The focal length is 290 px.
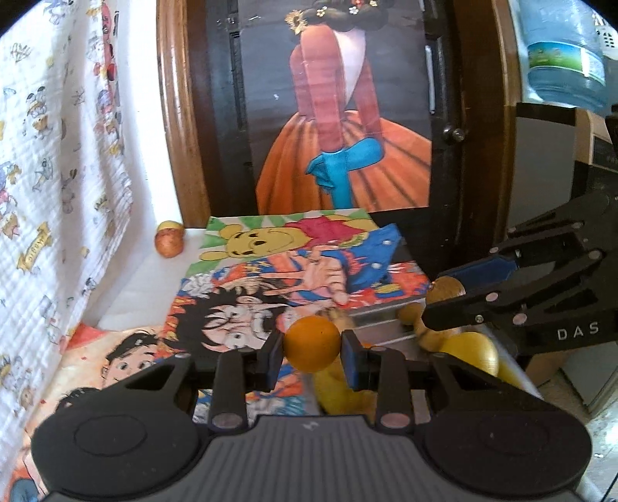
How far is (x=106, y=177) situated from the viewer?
35.8 cm

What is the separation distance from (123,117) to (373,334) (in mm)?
613

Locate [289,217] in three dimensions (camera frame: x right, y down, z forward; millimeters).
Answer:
(-50, -117, 656)

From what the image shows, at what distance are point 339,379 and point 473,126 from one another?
3.051ft

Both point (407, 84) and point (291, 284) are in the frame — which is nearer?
point (291, 284)

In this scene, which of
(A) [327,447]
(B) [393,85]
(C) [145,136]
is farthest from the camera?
(B) [393,85]

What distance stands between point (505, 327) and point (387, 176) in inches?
32.92

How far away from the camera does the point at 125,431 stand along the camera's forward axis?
45mm

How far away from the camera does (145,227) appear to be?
550mm

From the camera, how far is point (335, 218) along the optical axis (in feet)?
2.077

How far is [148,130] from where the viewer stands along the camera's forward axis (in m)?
0.515

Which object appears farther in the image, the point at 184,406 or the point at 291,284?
the point at 291,284

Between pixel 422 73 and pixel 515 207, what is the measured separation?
1.681 ft

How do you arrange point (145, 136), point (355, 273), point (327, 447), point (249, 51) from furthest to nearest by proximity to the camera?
point (249, 51), point (145, 136), point (355, 273), point (327, 447)

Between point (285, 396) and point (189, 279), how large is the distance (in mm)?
285

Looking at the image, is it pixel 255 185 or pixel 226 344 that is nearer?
pixel 226 344

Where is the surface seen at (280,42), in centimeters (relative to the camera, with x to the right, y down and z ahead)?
(-8.9, -64.6, 62.9)

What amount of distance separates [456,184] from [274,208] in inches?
25.67

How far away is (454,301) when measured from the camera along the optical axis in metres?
0.149

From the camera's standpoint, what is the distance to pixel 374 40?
2.145 feet

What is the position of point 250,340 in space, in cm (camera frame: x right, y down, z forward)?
(-6.9, 8.3, 31.6)

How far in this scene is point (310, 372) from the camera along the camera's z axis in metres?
0.150

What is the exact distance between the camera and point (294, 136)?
0.776 m
